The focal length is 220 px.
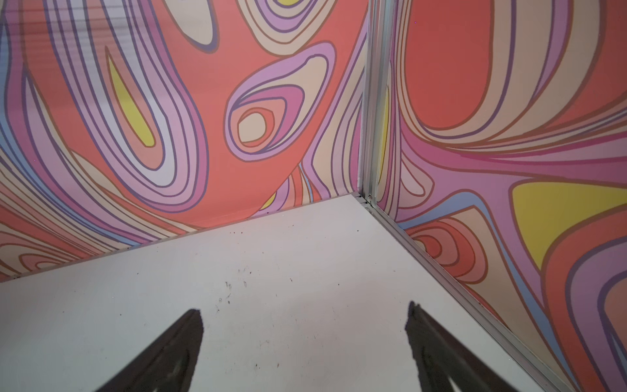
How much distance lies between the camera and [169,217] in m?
0.48

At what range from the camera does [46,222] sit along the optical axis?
0.42 m

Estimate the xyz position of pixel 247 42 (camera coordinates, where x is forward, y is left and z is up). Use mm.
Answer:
(386, 93, 253)

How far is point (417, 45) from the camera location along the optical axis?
35.0 centimetres

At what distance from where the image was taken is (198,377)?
24.9 cm

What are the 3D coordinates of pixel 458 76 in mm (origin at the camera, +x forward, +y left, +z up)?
(296, -213, 151)

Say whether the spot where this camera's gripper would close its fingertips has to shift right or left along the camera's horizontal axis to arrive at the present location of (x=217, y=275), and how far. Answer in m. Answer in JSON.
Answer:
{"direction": "left", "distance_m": 0.139}

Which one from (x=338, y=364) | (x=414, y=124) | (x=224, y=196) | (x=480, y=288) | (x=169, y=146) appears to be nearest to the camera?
(x=338, y=364)

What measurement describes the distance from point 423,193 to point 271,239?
298mm

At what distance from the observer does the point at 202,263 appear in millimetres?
393

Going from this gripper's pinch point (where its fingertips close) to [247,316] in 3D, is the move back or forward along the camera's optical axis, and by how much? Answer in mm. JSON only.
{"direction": "forward", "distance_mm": 210}

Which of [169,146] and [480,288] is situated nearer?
[480,288]

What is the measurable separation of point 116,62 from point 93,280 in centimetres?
34.7

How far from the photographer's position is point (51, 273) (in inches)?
15.94

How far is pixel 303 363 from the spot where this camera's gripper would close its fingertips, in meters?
0.20

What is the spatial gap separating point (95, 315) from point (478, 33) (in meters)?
0.63

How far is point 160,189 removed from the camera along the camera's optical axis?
45.0 cm

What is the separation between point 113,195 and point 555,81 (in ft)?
2.15

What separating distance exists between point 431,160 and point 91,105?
22.72 inches

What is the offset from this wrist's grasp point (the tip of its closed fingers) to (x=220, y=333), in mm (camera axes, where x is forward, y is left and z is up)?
(194, 104, -119)

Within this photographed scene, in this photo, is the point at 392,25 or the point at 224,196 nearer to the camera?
the point at 392,25

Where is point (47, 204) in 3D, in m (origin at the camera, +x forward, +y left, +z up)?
(0.404, 0.469, -0.014)

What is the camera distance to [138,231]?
47.0 centimetres

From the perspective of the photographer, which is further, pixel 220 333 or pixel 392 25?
pixel 392 25

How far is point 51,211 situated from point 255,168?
0.39m

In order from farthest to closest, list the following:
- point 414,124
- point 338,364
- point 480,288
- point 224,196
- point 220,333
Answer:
point 224,196 > point 414,124 > point 480,288 > point 220,333 > point 338,364

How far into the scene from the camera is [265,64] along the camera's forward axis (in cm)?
40.8
